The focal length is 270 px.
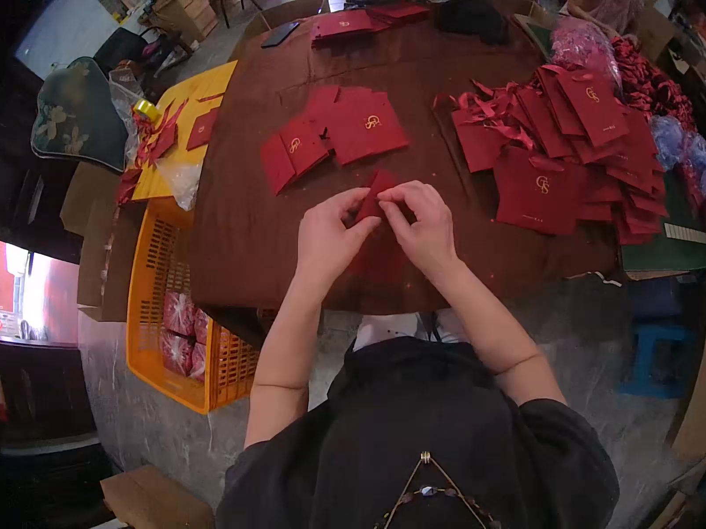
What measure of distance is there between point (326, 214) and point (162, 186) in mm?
709

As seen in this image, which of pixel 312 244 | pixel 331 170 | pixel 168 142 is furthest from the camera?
pixel 168 142

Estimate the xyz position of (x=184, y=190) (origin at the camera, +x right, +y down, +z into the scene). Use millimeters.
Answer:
(-474, -206, 631)

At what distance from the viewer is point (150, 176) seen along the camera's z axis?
0.71 m

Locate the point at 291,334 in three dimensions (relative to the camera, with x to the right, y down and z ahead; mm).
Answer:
(-77, 86, 323)

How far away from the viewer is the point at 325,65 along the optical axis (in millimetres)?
587

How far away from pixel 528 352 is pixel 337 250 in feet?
1.00

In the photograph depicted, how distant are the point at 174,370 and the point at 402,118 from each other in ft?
3.48

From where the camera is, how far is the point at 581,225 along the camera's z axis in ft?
1.22

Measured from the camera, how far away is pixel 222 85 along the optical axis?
0.70 metres

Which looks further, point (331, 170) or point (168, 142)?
point (168, 142)

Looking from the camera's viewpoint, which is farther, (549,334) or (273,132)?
(549,334)

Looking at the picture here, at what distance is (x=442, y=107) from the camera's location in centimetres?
49.5

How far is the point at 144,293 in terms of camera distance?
0.79 metres

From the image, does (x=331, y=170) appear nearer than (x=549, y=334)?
Yes

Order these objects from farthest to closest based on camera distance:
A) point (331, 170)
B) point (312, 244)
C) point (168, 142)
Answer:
point (168, 142)
point (331, 170)
point (312, 244)

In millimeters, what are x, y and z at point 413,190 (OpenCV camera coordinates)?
(73, -90, 317)

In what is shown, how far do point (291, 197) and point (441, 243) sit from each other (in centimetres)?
32.9

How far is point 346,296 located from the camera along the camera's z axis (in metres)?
0.50

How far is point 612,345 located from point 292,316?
114.4cm

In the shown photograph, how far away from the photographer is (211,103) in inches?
27.40

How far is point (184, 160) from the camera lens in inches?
25.30

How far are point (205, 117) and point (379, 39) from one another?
57.8 centimetres
